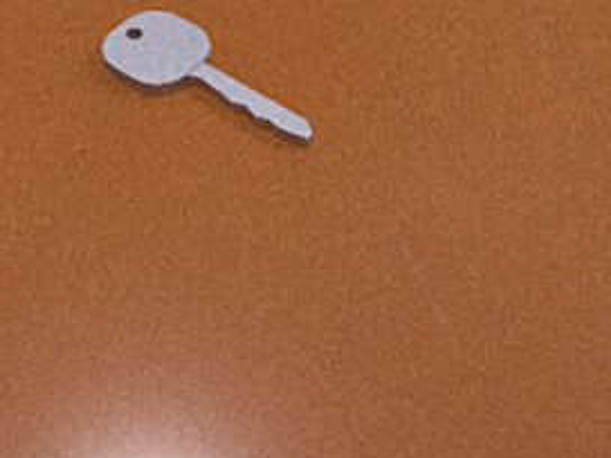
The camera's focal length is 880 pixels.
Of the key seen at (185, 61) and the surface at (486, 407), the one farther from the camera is the key seen at (185, 61).
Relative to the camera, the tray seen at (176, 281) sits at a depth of 16.2 cm.
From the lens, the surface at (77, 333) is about 15.3 cm away.
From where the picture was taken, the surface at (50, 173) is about 17.3 cm away.
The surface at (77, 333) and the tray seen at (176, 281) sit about 2.0 cm from each other.
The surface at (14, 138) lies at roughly 17.8 cm from the camera.
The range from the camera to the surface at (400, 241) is 17.3 cm.
